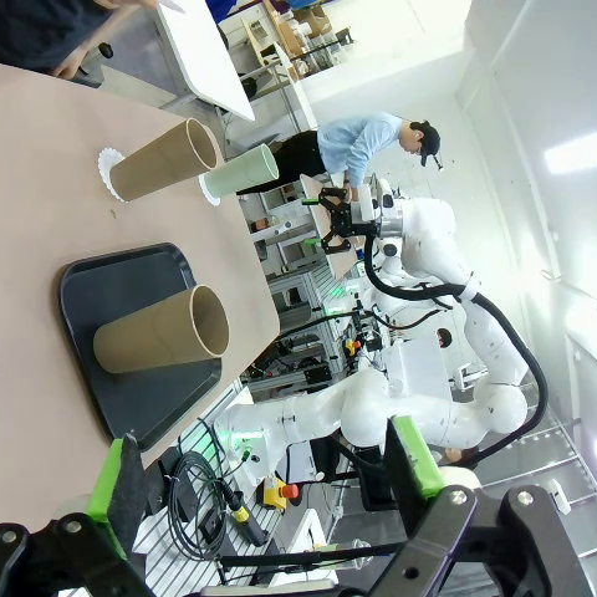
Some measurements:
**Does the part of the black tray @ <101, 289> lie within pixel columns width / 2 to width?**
No

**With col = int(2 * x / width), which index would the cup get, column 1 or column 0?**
Column 0

